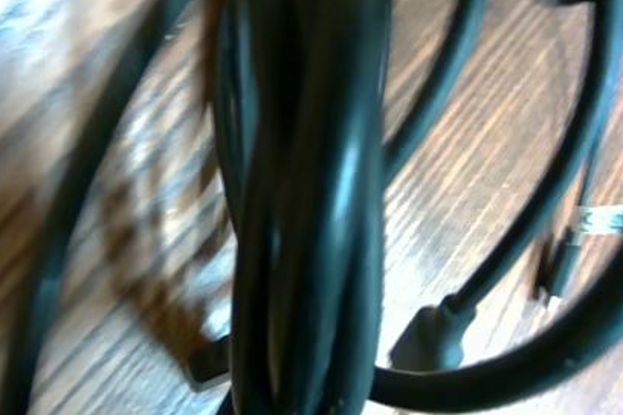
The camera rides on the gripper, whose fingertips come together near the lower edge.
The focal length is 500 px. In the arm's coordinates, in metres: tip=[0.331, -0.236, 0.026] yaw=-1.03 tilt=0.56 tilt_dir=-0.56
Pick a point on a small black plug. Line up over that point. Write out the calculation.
Small black plug: pixel (428, 350)
Spot straight below the gripper: (213, 332)
Gap right in the image ≈ 0.074 m
Gap up in the image ≈ -0.020 m
Image right, in the arm's axes = (cos(yaw), sin(yaw)) = (cos(-1.03), sin(-1.03)) = (0.515, -0.857)
Image up, in the arm's axes = (-sin(yaw), cos(yaw)) = (0.857, 0.515)
Move = gap right · image right + gap up · image up = 0.074 · (0.515, -0.857) + (-0.020) · (0.857, 0.515) = (0.021, -0.074) m
Goal = tip + move = (0.331, -0.236) + (0.021, -0.074) = (0.352, -0.310) m
Distance to move = √(0.021² + (-0.074)²) = 0.077 m
Already lined up (within 0.02 m)? 0.077 ≥ 0.02, so no
